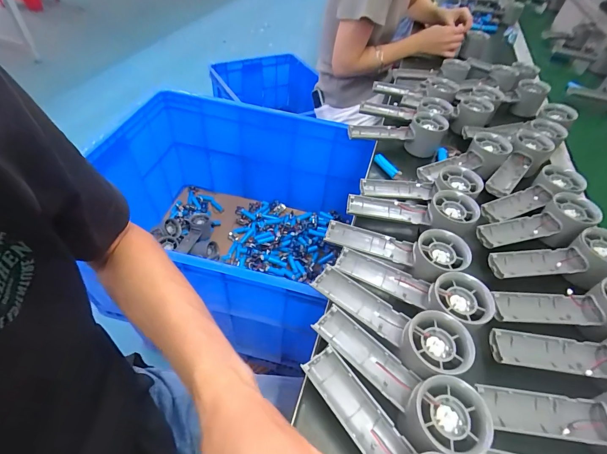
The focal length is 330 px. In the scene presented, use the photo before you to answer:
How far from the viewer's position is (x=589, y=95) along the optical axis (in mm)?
725

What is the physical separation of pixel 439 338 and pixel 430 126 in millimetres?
367

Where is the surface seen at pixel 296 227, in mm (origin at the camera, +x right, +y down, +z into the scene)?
(-19, 1, 918)

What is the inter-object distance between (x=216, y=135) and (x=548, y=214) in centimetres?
74.1

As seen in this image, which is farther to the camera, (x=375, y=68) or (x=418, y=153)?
(x=375, y=68)

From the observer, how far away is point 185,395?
0.447 metres

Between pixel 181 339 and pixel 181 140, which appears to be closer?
pixel 181 339

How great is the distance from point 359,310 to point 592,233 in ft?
1.005

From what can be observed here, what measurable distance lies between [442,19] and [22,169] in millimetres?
1056

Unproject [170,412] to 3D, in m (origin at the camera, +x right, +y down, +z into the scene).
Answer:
(-0.174, 0.245, 0.436)

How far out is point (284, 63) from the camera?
59.90 inches

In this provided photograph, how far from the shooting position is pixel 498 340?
1.080 feet

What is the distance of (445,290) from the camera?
0.338 m

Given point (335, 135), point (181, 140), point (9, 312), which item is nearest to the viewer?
point (9, 312)

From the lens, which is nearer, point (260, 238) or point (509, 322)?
point (509, 322)

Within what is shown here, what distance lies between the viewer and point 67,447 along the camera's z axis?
283mm

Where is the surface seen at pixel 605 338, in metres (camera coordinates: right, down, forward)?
(0.300, 0.111, 0.330)

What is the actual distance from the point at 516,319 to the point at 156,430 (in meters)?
0.414

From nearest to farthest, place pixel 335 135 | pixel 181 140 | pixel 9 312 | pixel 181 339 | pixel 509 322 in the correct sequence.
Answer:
1. pixel 9 312
2. pixel 181 339
3. pixel 509 322
4. pixel 335 135
5. pixel 181 140

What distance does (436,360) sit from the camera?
0.958ft

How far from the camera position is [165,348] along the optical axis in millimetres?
286

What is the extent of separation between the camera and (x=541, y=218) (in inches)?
17.27

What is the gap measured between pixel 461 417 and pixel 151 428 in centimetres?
32.8
